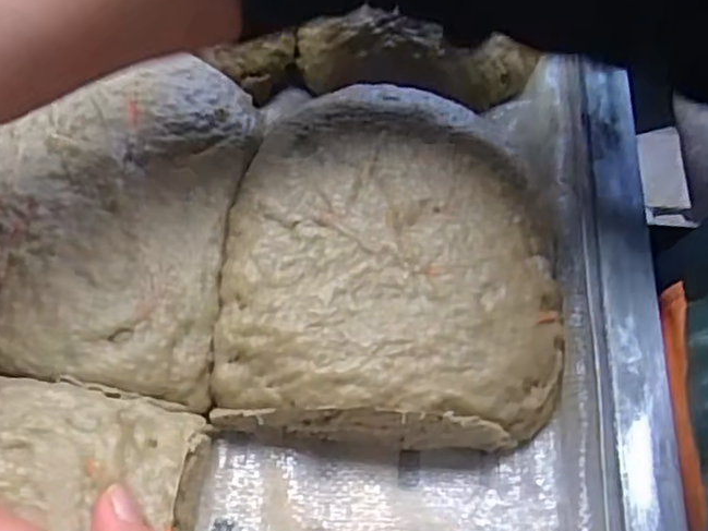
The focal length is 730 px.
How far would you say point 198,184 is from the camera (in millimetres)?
310

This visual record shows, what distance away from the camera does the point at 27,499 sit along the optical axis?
22.9cm

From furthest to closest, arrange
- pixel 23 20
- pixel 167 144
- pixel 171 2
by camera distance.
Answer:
1. pixel 167 144
2. pixel 171 2
3. pixel 23 20

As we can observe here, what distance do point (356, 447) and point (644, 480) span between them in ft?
0.352

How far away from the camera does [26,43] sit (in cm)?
23.3

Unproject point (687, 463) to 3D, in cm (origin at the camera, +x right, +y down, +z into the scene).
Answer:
(11.2, 6.7, 24.3)

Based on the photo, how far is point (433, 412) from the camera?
0.861 ft

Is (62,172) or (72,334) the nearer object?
(72,334)

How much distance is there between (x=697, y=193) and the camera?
1.139 ft

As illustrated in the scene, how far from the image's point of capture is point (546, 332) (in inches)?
11.40

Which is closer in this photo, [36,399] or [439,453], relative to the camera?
[36,399]

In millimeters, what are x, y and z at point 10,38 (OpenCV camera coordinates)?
(-105, -69, 230)

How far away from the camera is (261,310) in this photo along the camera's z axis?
27.7cm

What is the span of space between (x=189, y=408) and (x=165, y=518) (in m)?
0.048

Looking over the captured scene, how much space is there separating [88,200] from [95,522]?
13.1cm

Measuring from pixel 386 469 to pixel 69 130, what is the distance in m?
0.197

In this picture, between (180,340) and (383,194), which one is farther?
(383,194)

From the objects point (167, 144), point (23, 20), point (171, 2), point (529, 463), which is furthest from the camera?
point (167, 144)

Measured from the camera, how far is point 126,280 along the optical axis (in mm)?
279

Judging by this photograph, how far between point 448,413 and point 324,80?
20.2 cm

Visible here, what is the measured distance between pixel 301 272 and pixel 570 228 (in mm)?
123

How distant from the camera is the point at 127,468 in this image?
246 millimetres

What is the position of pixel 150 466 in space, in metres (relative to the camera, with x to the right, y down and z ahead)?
(-0.071, 0.070, 0.251)
